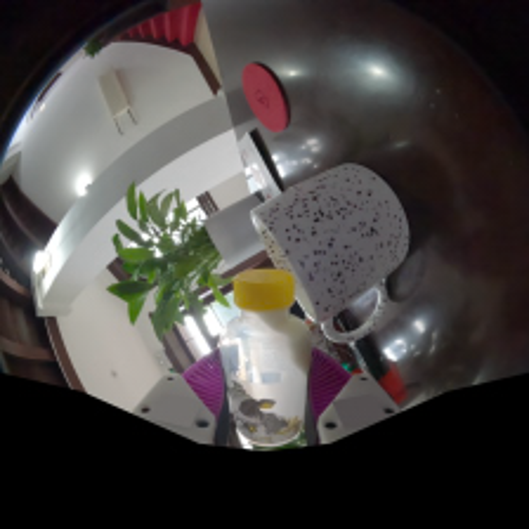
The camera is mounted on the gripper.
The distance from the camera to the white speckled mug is 109 millimetres.
